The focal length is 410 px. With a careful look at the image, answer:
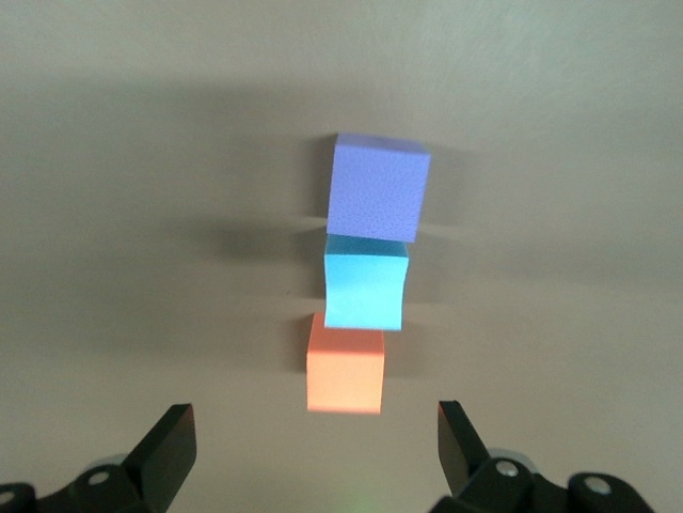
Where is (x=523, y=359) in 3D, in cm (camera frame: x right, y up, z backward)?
(17.2, -9.7, -39.5)

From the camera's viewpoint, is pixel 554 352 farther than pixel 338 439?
No

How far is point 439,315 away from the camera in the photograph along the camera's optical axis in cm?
37.7

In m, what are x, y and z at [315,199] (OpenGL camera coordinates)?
(-0.023, 0.047, -0.331)

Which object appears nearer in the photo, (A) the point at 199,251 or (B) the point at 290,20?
(B) the point at 290,20

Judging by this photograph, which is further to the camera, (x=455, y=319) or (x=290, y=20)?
(x=455, y=319)

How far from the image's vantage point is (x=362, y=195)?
26.6 cm

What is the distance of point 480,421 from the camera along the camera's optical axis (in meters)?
0.432

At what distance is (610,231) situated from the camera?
0.336m

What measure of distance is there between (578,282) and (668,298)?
8.3cm

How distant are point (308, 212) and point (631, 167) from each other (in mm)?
251

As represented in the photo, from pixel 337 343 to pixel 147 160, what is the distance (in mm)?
211

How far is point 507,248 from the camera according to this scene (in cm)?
34.6

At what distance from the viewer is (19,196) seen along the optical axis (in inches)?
13.42

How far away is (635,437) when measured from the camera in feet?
1.420

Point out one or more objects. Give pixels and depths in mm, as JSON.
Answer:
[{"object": "purple block", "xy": [378, 187], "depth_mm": 264}, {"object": "blue block", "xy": [365, 283], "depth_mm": 287}, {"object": "orange block", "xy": [346, 362], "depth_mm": 333}]

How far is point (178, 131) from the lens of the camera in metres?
0.312

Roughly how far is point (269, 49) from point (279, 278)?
0.181 m
